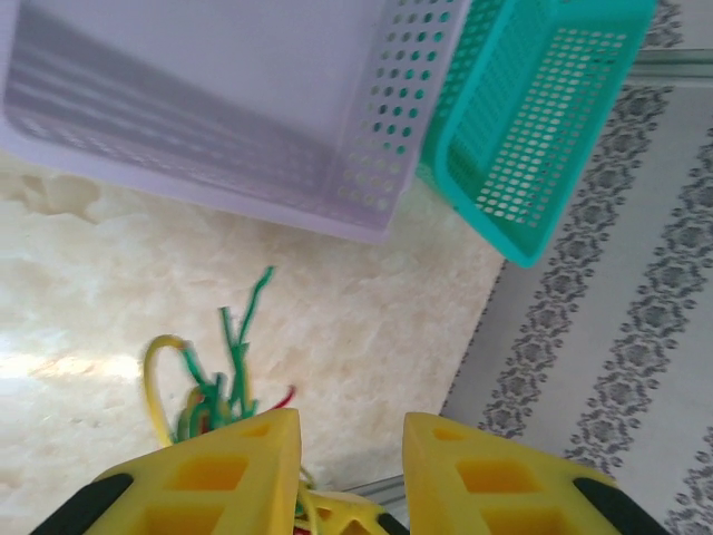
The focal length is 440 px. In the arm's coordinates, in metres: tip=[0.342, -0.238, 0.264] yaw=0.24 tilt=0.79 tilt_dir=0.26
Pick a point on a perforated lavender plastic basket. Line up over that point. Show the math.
Perforated lavender plastic basket: at (279, 110)
Spot straight below the gripper: (51, 201)
Gap right in the image: about 0.160 m
Gap up in the image: about 0.041 m
Image right, in the arm's axes = (cos(yaw), sin(yaw)) = (cos(0.24), sin(0.24)) = (0.971, 0.238)
Image up, in the arm's axes = (-sin(yaw), cos(yaw)) = (-0.238, 0.971)
Move = gap right * image right + gap up * image up = 0.160 * (0.971, 0.238) + 0.041 * (-0.238, 0.971) = (0.146, 0.078) m
Goal = tip + move = (0.342, -0.238) + (0.146, 0.078) = (0.488, -0.160) m
Length of the move = sqrt(0.146^2 + 0.078^2) = 0.166 m
Already lined up (within 0.02 m)? 0.166 >= 0.02, so no
